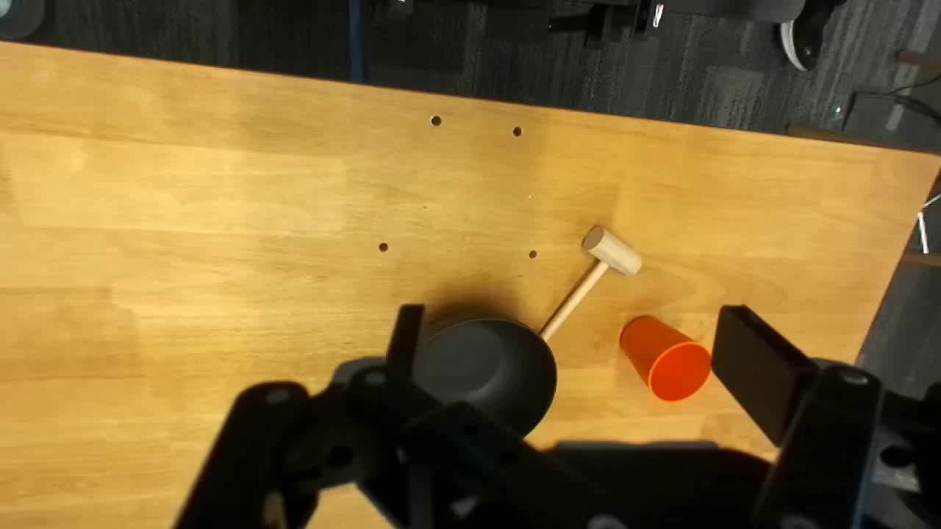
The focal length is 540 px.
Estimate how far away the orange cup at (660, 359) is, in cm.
60.8
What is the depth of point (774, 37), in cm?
143.3
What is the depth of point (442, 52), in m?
1.241
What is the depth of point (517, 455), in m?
0.085
